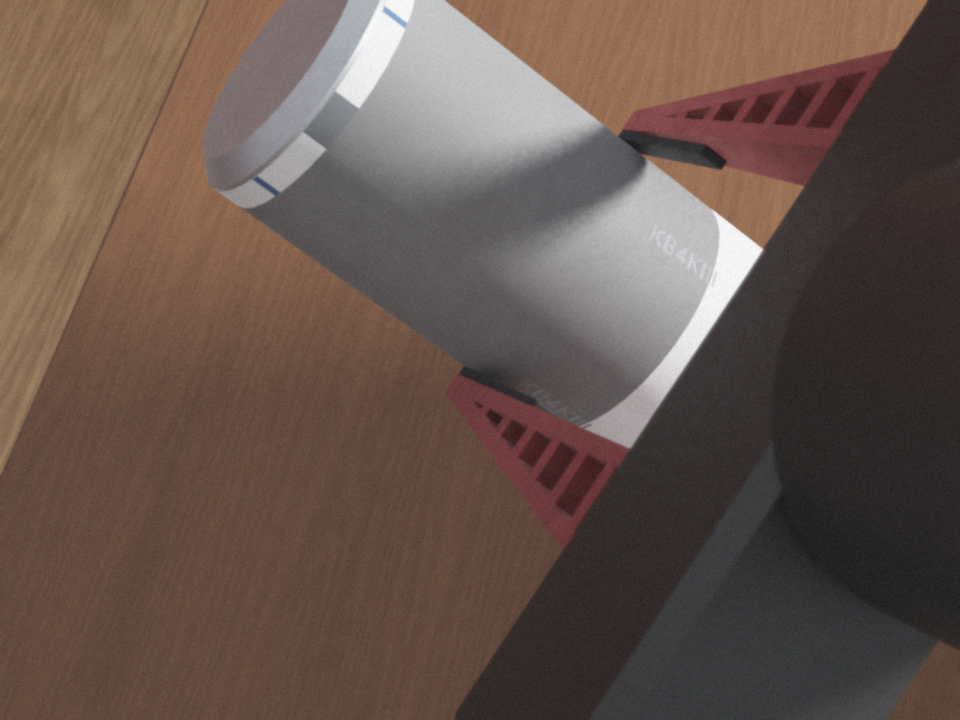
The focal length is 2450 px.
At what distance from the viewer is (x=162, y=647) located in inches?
31.32

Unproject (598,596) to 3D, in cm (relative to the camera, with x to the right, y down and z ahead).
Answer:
(1.6, 3.3, 34.0)

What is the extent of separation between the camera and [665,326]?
0.454m

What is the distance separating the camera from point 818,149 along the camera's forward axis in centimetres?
39.1

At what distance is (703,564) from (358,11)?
14.5 cm

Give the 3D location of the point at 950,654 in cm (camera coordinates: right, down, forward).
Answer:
(15.4, 9.6, 79.8)

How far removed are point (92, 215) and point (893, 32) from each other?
1214 mm

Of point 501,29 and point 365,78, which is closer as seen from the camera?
point 365,78

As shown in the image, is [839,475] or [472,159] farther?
[472,159]

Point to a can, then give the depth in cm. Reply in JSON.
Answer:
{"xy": [474, 204], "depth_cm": 43.7}

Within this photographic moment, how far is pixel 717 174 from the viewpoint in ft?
3.062

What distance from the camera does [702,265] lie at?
1.504 feet

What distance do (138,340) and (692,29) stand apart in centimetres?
26.6

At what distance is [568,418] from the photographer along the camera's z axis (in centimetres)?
46.6

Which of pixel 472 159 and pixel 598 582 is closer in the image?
pixel 598 582

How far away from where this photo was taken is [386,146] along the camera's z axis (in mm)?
429

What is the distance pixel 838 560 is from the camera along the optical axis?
0.316 metres

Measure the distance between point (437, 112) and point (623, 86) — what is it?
0.539m
